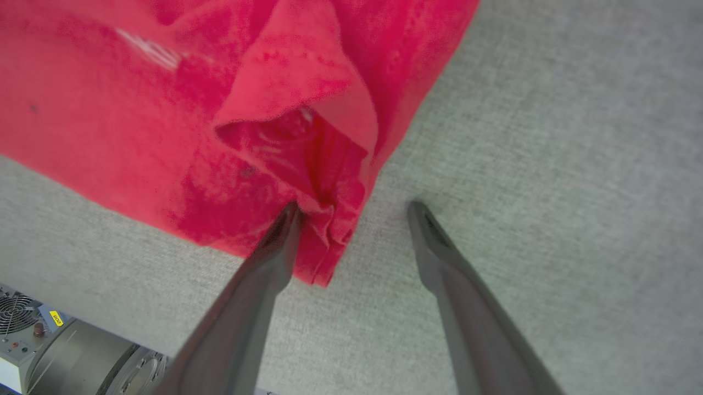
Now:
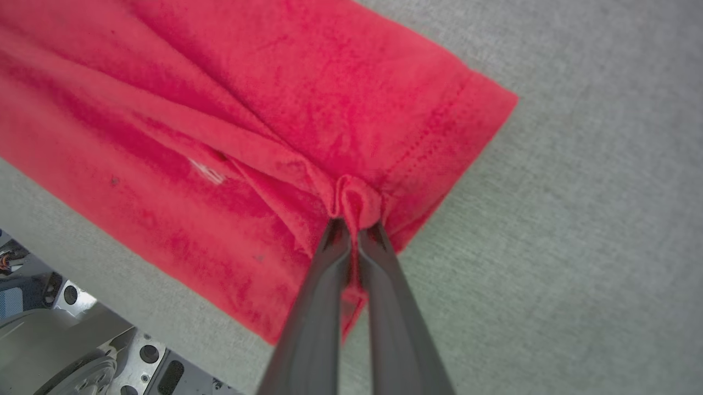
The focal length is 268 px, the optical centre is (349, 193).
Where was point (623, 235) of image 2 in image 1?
[572, 252]
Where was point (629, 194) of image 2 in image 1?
[582, 211]
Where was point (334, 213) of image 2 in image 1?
moved
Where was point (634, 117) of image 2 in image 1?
[597, 119]
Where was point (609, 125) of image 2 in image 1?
[561, 134]
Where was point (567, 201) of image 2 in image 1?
[505, 225]
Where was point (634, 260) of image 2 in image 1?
[585, 275]
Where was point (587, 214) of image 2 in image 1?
[529, 236]
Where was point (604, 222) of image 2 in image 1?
[550, 242]
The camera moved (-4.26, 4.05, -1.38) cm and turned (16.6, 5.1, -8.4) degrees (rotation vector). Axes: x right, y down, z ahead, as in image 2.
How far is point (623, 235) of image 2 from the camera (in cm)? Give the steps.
Match in image 1: (572, 252)
Lens distortion: too large to triangulate
Estimated depth ≈ 9.9 cm
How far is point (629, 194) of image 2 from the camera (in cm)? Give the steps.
Match in image 1: (582, 211)
Lens distortion: too large to triangulate
Estimated depth ≈ 9.8 cm
